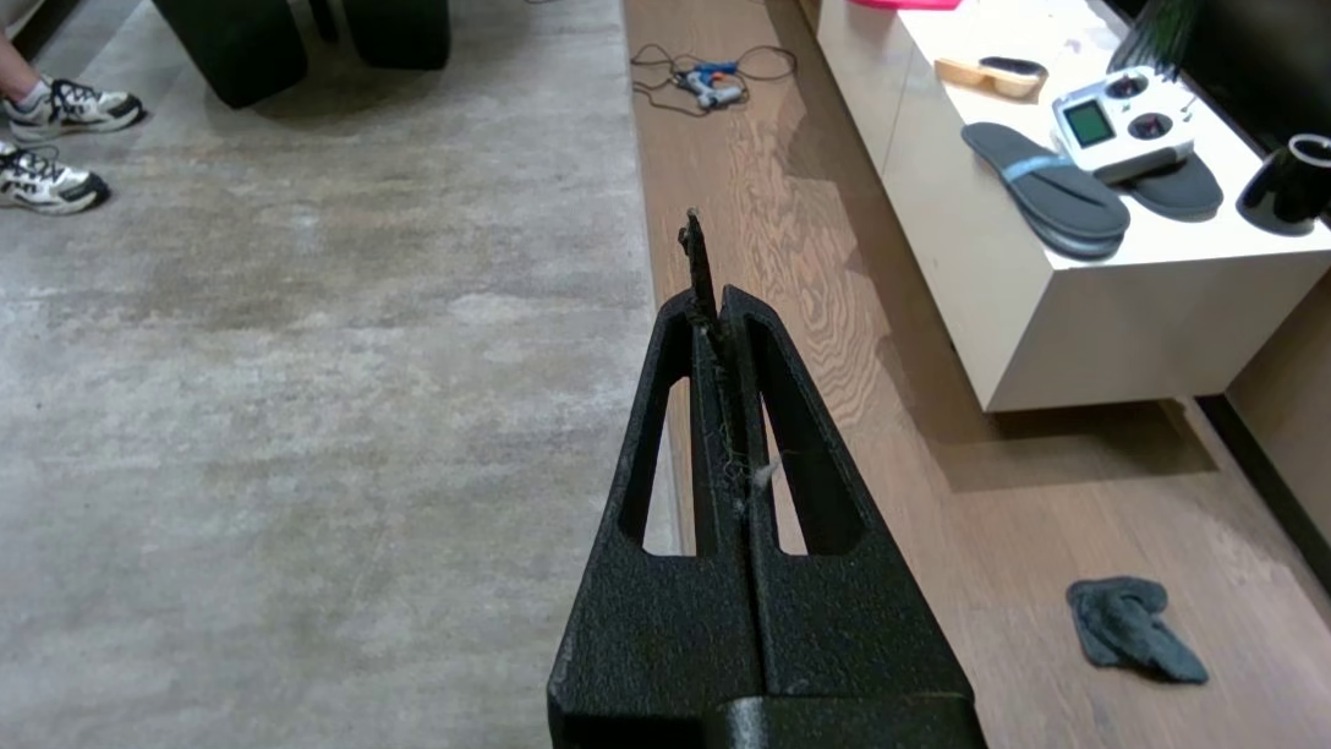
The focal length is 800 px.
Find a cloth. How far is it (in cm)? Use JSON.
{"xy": [1130, 629], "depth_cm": 99.7}
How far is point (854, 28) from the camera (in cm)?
164.6
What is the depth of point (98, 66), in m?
2.054
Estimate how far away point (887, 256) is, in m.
1.549
